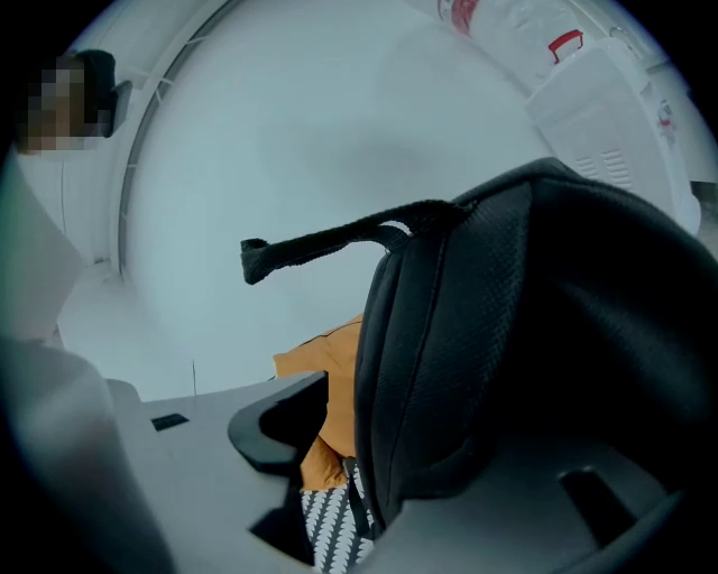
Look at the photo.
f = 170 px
| measured depth of the surface at (403,135) | 35.3 cm |
| camera-to-surface at (259,314) distance | 63.7 cm |
| the surface at (360,268) distance to camera | 48.9 cm |
| nearer item, the surface at (396,153) vs the surface at (268,320) | the surface at (396,153) |
| the surface at (259,314) to the surface at (360,268) dist | 47.0 cm |
| distance the surface at (485,181) to the surface at (396,153) | 24.5 cm |
| the surface at (485,181) camera depth | 34.2 cm |
| Euclidean distance the surface at (403,135) to the surface at (268,320) | 77.4 cm |
